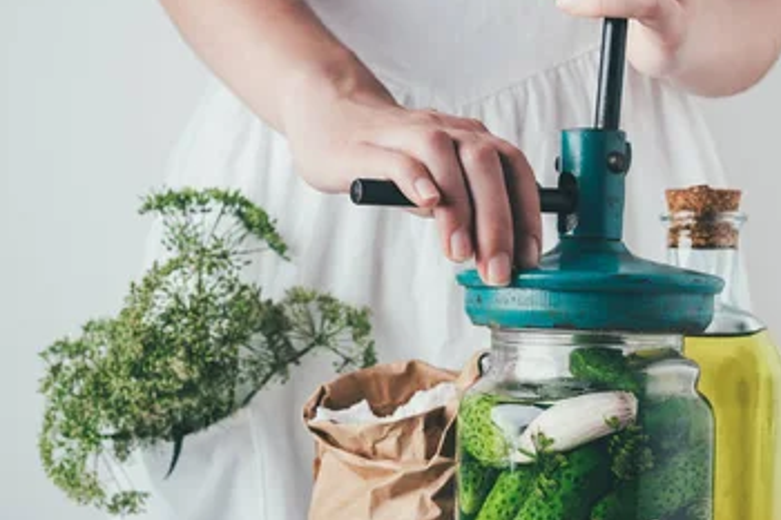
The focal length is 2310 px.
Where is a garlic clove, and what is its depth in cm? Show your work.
Pixel: (579, 422)
Opposite edges: (518, 443), (637, 400)
Size in the image = √((637 − 518)² + (443 − 400)²) = 127 px
Actual size ≈ 5.5 cm
Distance = focal length × actual size / size in the image = 2310 × 5.5 / 127 = 100.0 cm
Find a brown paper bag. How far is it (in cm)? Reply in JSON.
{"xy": [384, 496], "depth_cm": 117.0}
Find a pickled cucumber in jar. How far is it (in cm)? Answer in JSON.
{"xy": [581, 505], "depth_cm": 100.0}
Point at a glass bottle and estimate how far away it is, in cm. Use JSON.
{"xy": [741, 418], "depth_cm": 112.2}
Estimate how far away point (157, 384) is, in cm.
138.2
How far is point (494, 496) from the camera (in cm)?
102.6
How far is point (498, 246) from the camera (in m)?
1.035
